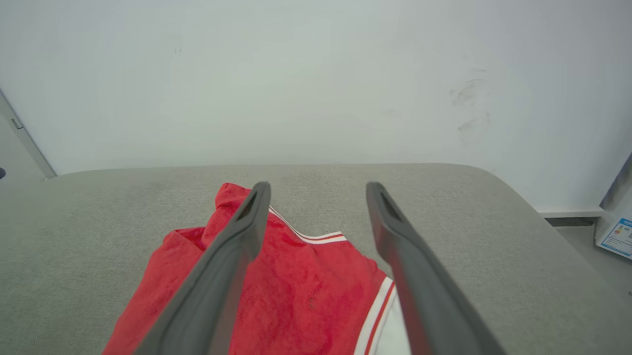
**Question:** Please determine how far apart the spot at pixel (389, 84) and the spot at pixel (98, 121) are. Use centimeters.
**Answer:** 87.6 cm

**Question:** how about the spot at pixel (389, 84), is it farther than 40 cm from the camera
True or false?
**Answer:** true

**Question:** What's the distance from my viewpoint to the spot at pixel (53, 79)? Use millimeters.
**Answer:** 675 mm

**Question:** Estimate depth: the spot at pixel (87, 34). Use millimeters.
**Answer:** 608 mm

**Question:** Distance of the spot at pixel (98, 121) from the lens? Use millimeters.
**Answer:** 730 mm

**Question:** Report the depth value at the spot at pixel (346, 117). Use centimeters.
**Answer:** 65.8 cm

